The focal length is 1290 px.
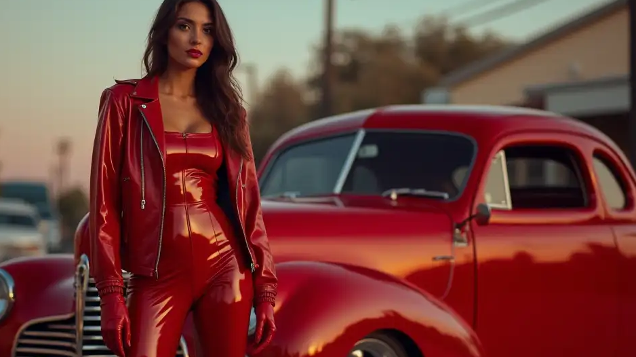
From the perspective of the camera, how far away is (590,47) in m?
27.7

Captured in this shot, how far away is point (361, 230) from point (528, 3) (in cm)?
2425

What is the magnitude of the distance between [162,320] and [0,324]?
2078mm

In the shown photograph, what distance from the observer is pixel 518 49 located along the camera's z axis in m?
29.5

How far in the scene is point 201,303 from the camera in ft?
13.6

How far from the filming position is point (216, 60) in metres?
4.30

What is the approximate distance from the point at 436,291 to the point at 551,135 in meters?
1.43

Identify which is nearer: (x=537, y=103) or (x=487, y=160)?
(x=487, y=160)

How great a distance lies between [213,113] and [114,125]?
13.0 inches

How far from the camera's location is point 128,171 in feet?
13.5

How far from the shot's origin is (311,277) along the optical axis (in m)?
5.53

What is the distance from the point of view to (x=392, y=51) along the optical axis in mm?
75404

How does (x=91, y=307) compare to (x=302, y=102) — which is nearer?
(x=91, y=307)

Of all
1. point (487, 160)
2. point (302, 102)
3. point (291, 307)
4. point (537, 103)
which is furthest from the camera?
point (302, 102)

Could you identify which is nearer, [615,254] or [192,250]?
[192,250]

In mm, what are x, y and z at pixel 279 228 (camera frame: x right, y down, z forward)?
(-178, 231, 5963)

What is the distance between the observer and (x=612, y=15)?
2708cm

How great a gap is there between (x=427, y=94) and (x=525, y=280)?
854 inches

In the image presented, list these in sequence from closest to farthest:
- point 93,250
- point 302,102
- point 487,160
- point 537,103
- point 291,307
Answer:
1. point 93,250
2. point 291,307
3. point 487,160
4. point 537,103
5. point 302,102

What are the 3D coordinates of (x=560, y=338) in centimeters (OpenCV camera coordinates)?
(126, 83, 670)

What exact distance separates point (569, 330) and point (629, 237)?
2.75ft

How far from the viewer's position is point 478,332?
20.9 feet

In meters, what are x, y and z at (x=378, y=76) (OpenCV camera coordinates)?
(2.85, -4.84, 61.19)
